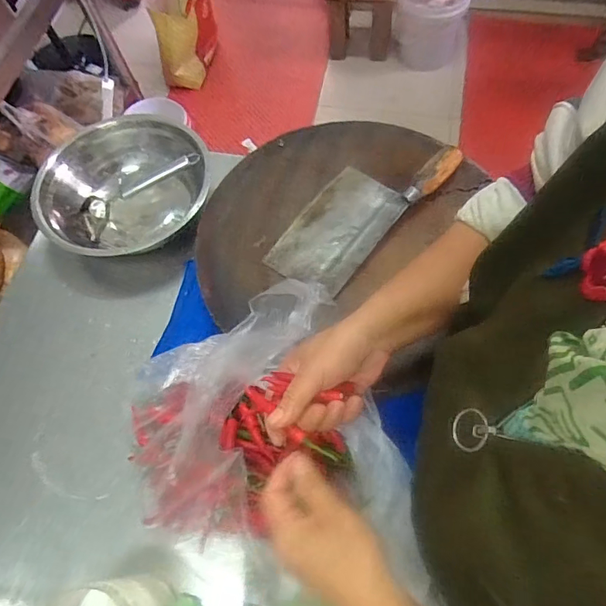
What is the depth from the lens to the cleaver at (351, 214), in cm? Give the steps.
Edges: (456, 147), (319, 289)
Actual span across the view ≈ 24.2 cm
Span in the image = √((456 − 319)² + (289 − 147)²) = 197 px
Focal length ≈ 460 px
Distance from the camera = focal length × actual span / span in the image = 460 × 24.2 / 197 = 56.5 cm
